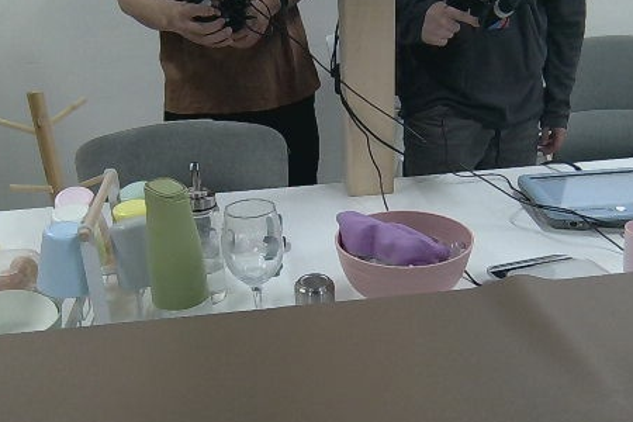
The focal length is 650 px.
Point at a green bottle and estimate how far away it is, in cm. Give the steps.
Position in the image: (173, 241)
Edge pixels: (148, 246), (199, 240)
Span in the image = sqrt((199 - 148)^2 + (246 - 240)^2) = 51 px
Real span: about 5.8 cm
Depth = focal length * real span / span in the image = 650 * 5.8 / 51 = 73.9 cm
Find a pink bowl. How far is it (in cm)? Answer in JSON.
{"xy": [376, 280], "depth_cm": 86.3}
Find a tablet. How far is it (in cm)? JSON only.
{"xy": [580, 200], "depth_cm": 120.9}
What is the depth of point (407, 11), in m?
1.370
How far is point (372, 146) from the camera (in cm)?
129.9
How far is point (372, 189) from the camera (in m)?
1.341
